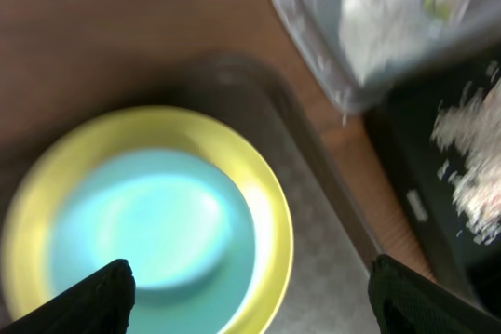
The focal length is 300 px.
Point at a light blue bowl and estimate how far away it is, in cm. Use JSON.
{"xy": [155, 212], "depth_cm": 21.8}
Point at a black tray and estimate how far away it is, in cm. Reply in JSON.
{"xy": [493, 273], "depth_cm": 24.9}
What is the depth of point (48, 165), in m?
0.199
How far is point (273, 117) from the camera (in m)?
0.247
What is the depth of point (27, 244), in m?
0.196
